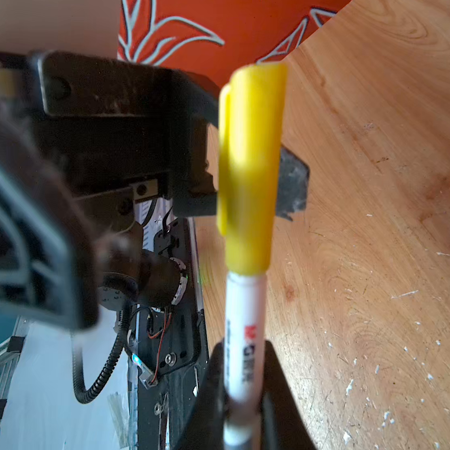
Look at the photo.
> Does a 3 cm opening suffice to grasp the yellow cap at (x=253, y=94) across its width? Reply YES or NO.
YES
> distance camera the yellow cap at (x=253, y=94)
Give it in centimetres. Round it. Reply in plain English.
Roughly 5 cm.
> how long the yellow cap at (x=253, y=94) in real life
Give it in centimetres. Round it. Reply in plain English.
It's 4 cm long.
